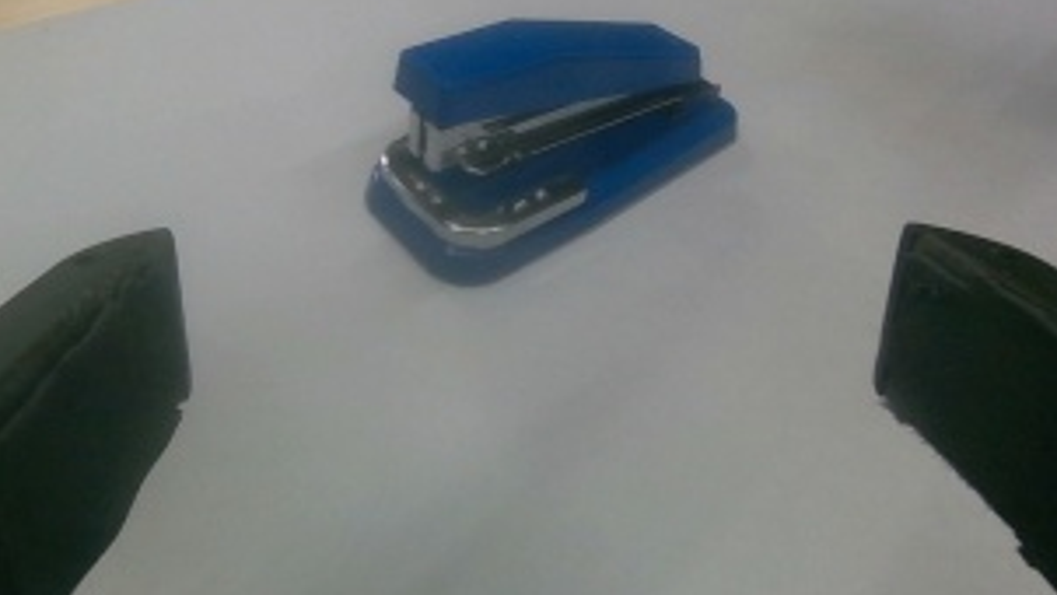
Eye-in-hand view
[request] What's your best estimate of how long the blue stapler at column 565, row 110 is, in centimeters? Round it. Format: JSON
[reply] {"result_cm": 12}
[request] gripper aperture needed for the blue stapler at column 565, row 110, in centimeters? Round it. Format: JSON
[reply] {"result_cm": 7}
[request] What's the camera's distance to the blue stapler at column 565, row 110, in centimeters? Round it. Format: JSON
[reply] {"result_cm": 24}
